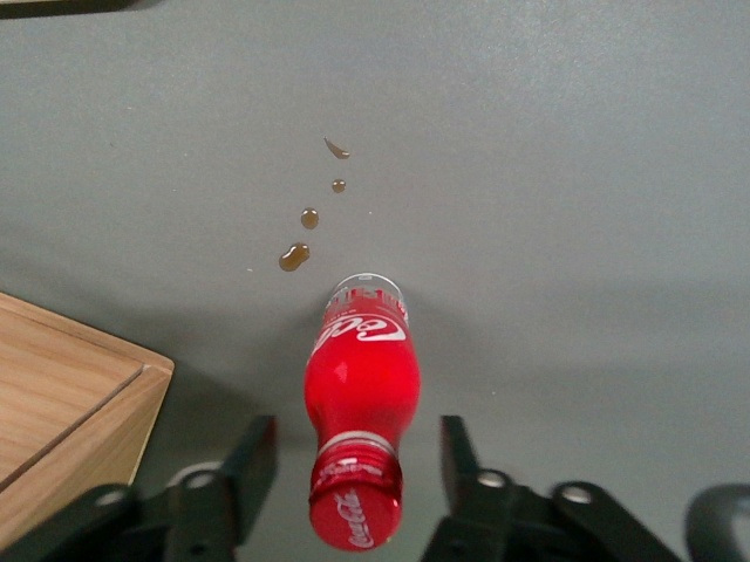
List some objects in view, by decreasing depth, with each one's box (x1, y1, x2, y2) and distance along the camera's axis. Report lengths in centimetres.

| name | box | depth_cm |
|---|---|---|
| brown liquid droplet | [279, 242, 311, 272] | 29.5 |
| brown liquid droplet | [301, 207, 319, 229] | 29.0 |
| wooden box | [0, 294, 173, 549] | 23.4 |
| red Coca-Cola bottle | [305, 274, 420, 550] | 17.5 |

